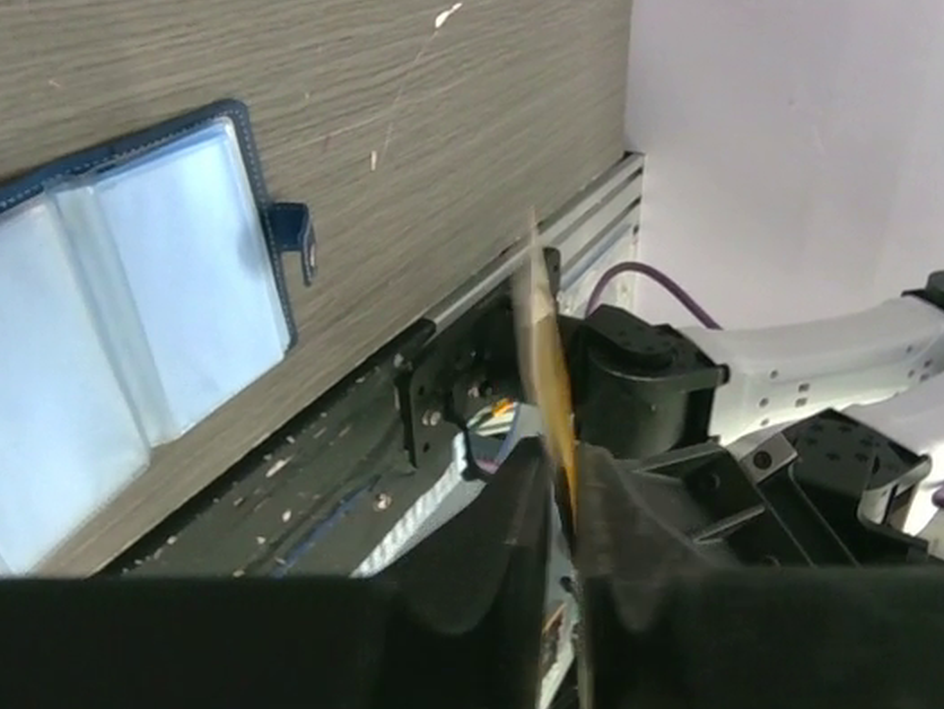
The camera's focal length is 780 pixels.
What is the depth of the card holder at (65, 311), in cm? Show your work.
Actual span ~ 10.0 cm
Opposite edges: (1, 188), (118, 491)
Span in pixels = sqrt((118 - 1)**2 + (491 - 188)**2) = 325 px
Distance = focal length * actual span / span in pixels = 780 * 10.0 / 325 = 24.0 cm
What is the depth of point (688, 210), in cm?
73.2
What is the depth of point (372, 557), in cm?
43.7
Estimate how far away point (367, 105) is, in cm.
34.5
